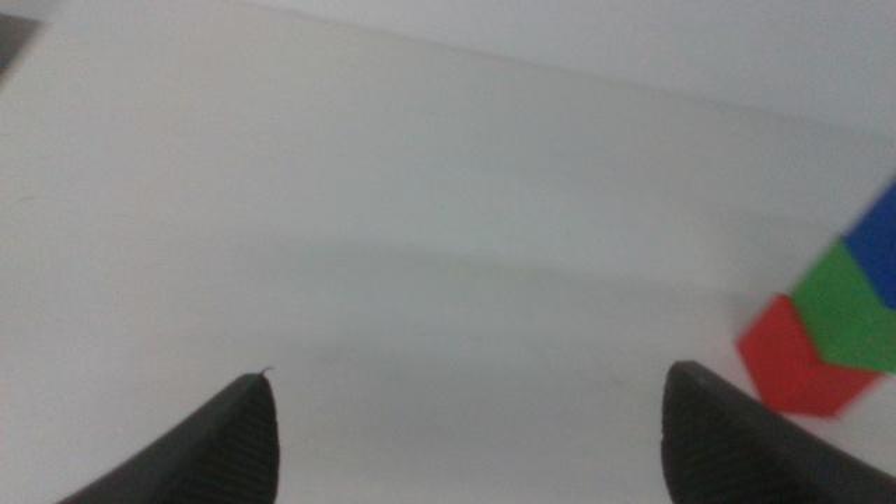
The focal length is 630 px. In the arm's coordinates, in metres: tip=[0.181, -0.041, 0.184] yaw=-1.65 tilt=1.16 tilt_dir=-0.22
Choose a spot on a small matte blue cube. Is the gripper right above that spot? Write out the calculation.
Small matte blue cube: at (872, 235)
Where the gripper would land: below the picture
Error right in the picture ~ 0.229 m
Error up in the picture ~ 0.159 m
Picture right, in the arm's axes = (cos(yaw), sin(yaw)) = (cos(-1.65), sin(-1.65)) = (-0.079, -0.997)
Picture up, in the arm's axes = (-sin(yaw), cos(yaw)) = (0.997, -0.079)
Move = error right * picture right + error up * picture up = 0.229 * (-0.079, -0.997) + 0.159 * (0.997, -0.079) = (0.140, -0.241) m
New position = tip + move = (0.181, -0.041) + (0.140, -0.241) = (0.321, -0.282) m
Distance to move = sqrt(0.140**2 + (-0.241)**2) = 0.279 m
Lined up (within 0.02 m)? 0.279 >= 0.02, so no
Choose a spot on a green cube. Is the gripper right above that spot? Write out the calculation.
Green cube: at (847, 319)
Where the gripper would land: below the picture
Error right in the picture ~ 0.240 m
Error up in the picture ~ 0.140 m
Picture right, in the arm's axes = (cos(yaw), sin(yaw)) = (cos(-1.65), sin(-1.65)) = (-0.079, -0.997)
Picture up, in the arm's axes = (-sin(yaw), cos(yaw)) = (0.997, -0.079)
Move = error right * picture right + error up * picture up = 0.240 * (-0.079, -0.997) + 0.140 * (0.997, -0.079) = (0.121, -0.250) m
New position = tip + move = (0.181, -0.041) + (0.121, -0.250) = (0.302, -0.291) m
Distance to move = sqrt(0.121**2 + (-0.250)**2) = 0.278 m
Lined up (within 0.02 m)? 0.278 >= 0.02, so no
